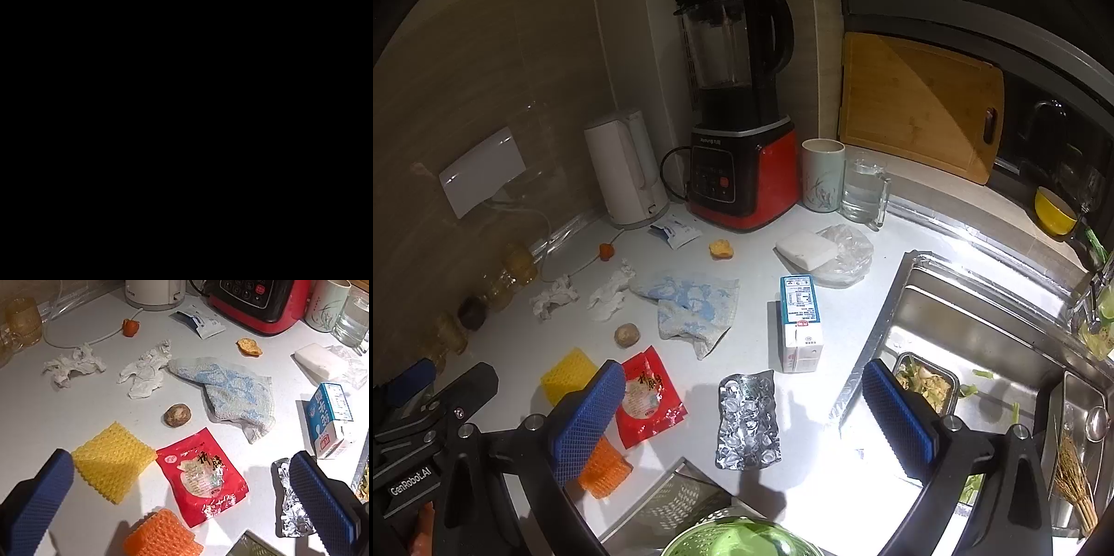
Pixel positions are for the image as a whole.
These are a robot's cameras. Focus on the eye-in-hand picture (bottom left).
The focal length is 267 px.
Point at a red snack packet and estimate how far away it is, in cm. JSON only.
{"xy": [202, 476], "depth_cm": 33.3}
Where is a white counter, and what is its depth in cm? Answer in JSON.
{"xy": [13, 421], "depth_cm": 37.0}
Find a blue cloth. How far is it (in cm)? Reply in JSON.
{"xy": [229, 393], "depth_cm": 39.5}
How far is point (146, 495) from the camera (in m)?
0.313
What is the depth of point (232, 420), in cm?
39.7
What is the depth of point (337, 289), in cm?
49.3
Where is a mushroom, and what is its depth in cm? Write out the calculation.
Location: (177, 414)
Edges: (165, 423), (188, 408)
Span in pixels = sqrt((188 - 165)**2 + (423 - 408)**2) = 27 px
Actual span ~ 4.0 cm
Distance = focal length * actual span / span in pixels = 267 * 4.0 / 27 = 39.6 cm
